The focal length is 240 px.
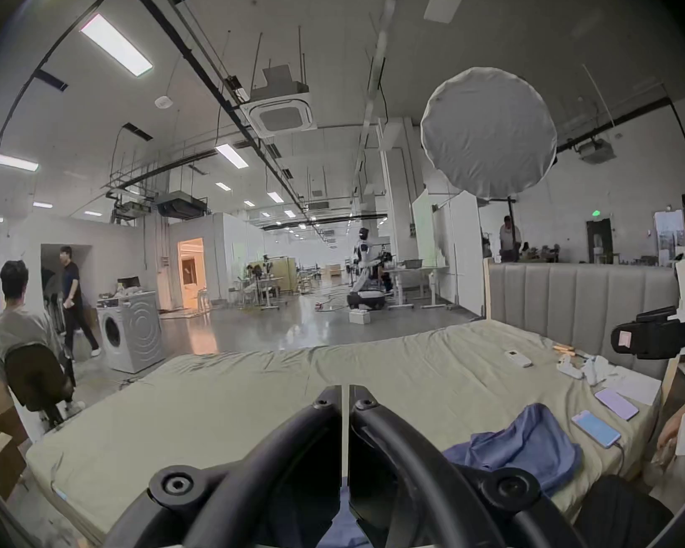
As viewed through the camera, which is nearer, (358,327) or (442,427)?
(442,427)

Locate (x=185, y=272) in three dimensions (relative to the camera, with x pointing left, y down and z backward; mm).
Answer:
(5161, -80, -6782)

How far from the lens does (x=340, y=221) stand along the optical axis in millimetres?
8077

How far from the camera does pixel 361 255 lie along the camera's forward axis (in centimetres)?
436.0

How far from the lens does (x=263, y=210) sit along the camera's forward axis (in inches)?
319.56

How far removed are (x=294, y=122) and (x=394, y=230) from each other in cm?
387.8

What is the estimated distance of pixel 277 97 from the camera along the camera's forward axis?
8.618ft

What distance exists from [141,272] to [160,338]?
5685 mm

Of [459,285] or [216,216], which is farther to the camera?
[216,216]

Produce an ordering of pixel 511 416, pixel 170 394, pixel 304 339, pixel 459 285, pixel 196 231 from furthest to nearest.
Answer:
1. pixel 196 231
2. pixel 459 285
3. pixel 304 339
4. pixel 170 394
5. pixel 511 416

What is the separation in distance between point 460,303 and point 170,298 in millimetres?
8152

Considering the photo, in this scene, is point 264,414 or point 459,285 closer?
point 264,414

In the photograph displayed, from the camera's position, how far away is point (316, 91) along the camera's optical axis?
4.751 m

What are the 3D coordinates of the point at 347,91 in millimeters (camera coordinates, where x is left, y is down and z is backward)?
(-111, -4560, -4839)

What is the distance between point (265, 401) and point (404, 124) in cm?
770.2

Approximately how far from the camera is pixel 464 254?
321.2cm

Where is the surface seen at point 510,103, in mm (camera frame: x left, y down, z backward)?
(-884, -922, -845)

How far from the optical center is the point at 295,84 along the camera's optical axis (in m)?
2.674

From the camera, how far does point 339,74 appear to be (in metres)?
4.221

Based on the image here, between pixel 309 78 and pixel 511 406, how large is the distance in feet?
20.543

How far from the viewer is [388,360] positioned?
0.970 meters

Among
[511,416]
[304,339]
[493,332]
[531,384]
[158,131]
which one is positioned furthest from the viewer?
[158,131]

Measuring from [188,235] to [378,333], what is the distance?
6990mm
